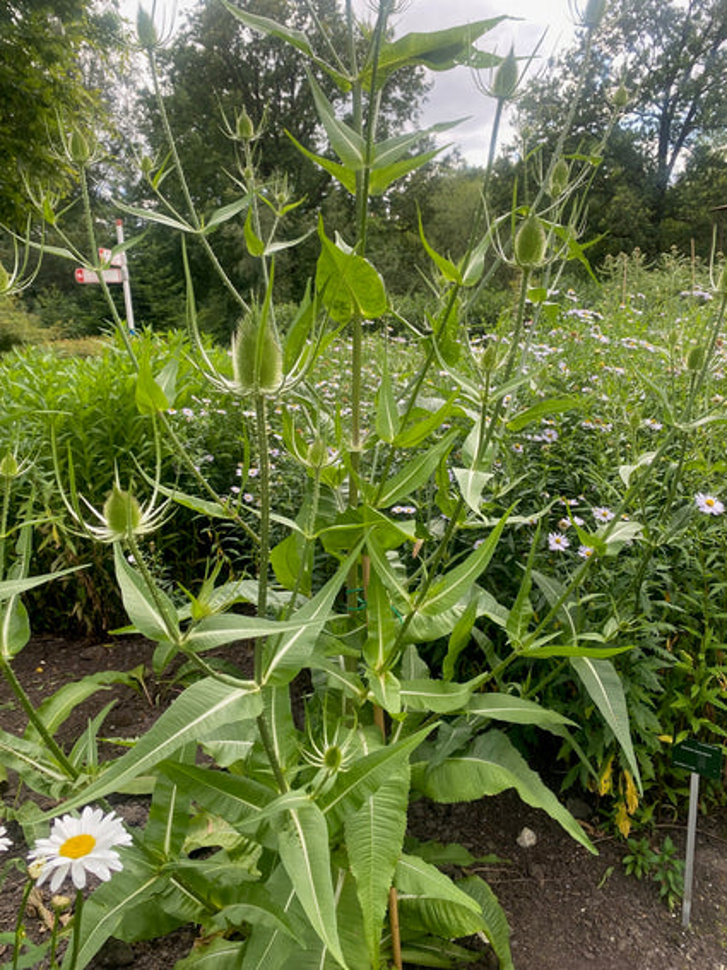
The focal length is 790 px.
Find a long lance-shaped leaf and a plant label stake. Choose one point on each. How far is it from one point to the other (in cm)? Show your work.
Long lance-shaped leaf: pixel (175, 734), depth ≈ 68.0 cm
Plant label stake: pixel (697, 767), depth ≈ 121.7 cm
Offset across the image ≈ 70.8 cm
Depth offset = 121.7 − 68.0 = 53.7 cm
Straight-line distance = √(offset across the image² + depth offset²) = √(70.8² + 53.7²) = 88.9 cm
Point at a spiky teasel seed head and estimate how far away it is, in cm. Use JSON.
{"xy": [257, 356], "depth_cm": 61.1}
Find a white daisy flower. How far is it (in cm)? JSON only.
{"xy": [81, 849], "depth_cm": 76.9}
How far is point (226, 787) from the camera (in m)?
0.917
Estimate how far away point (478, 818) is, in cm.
153.0
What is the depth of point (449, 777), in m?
1.125
